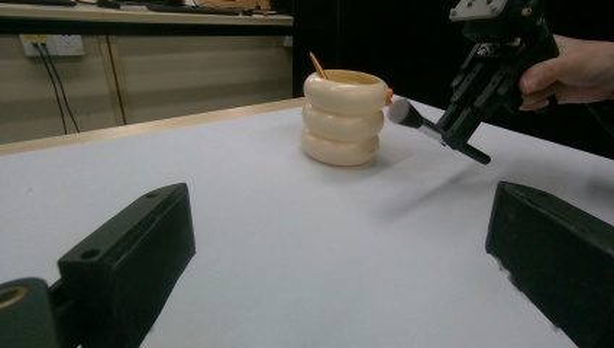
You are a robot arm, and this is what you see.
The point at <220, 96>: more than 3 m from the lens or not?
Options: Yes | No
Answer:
No
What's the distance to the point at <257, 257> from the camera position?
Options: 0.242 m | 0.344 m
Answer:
0.242 m
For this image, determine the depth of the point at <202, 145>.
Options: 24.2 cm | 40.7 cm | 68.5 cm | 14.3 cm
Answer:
40.7 cm
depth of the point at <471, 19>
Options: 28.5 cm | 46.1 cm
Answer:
28.5 cm
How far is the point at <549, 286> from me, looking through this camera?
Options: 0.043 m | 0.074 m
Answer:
0.074 m
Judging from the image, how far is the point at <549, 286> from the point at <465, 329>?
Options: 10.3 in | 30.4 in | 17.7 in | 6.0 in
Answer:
6.0 in
